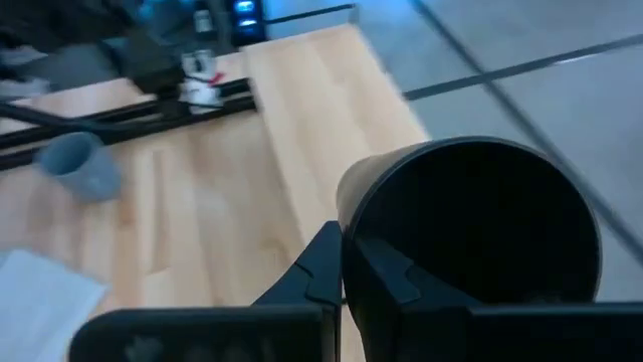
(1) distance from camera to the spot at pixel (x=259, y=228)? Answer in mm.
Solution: 523 mm
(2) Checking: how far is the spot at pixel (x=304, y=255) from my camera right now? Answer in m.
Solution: 0.079 m
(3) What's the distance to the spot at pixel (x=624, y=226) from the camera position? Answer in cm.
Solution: 141.3 cm
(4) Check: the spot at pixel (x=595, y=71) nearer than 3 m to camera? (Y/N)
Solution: Y
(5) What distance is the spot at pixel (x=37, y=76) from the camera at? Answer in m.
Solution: 1.937 m
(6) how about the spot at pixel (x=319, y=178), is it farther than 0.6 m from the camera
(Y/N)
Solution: N
